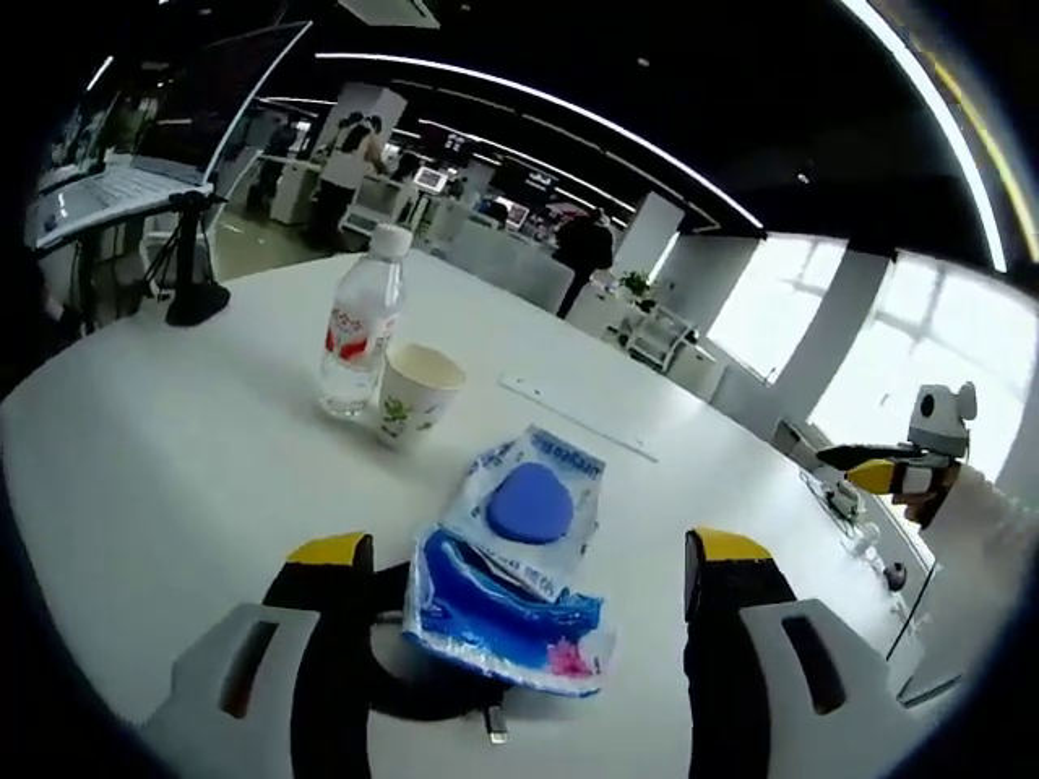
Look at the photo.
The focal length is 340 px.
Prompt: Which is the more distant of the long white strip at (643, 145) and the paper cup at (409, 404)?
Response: long white strip

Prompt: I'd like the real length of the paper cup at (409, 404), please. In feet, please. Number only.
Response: 0.3

